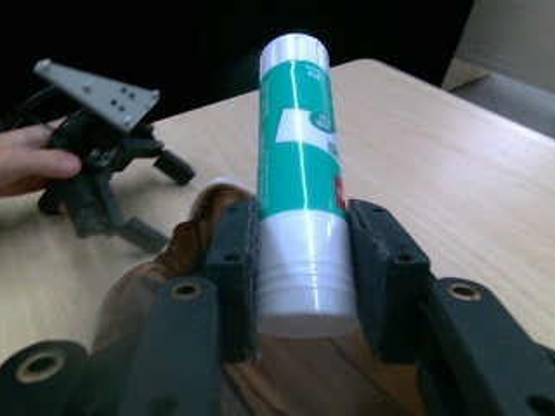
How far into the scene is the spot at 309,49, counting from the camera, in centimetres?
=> That's 17.7 centimetres.
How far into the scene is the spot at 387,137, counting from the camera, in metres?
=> Its depth is about 0.466 metres.
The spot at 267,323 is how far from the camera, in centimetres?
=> About 8.9 centimetres from the camera.
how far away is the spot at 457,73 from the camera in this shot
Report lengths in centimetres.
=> Around 172.6 centimetres.
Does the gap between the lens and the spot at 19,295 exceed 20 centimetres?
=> yes
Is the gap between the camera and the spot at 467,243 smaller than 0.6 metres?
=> yes
